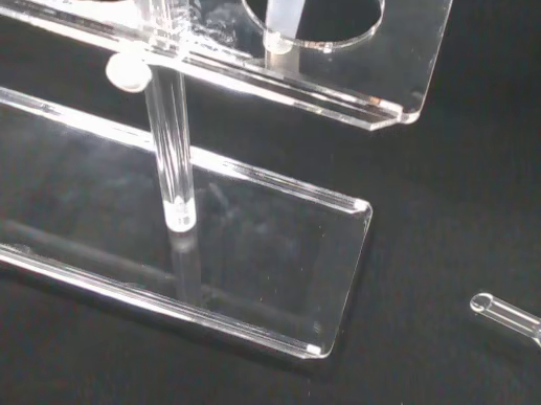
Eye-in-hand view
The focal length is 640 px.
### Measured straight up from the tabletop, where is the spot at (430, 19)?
18.8 centimetres

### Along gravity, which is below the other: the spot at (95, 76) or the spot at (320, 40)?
The spot at (95, 76)

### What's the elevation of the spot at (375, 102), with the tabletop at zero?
18.6 centimetres

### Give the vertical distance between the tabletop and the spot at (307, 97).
18.2 centimetres

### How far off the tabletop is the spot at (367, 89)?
18.7 centimetres

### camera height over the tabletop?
32.6 centimetres

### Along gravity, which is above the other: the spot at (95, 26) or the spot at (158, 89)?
The spot at (95, 26)

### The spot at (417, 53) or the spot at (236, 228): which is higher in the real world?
The spot at (417, 53)

